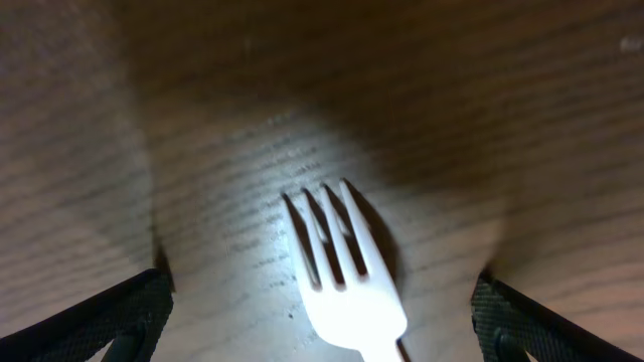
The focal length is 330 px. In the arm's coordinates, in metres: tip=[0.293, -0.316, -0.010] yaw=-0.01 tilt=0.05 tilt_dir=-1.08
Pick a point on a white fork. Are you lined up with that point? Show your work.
White fork: pixel (354, 310)
Spot straight below the gripper: (318, 299)
Gap right in the image ≈ 0.010 m
Gap up in the image ≈ 0.004 m
Image right, in the arm's axes = (cos(yaw), sin(yaw)) = (cos(-0.01), sin(-0.01)) = (1.000, -0.010)
Image up, in the arm's axes = (-sin(yaw), cos(yaw)) = (0.010, 1.000)
Move = gap right × image right + gap up × image up = 0.010 × (1.000, -0.010) + 0.004 × (0.010, 1.000) = (0.010, 0.004) m
Target = tip + move = (0.293, -0.316) + (0.010, 0.004) = (0.303, -0.312) m
Length of the move = √(0.010² + 0.004²) = 0.011 m
Lined up (within 0.02 m)? 0.011 < 0.02, so yes
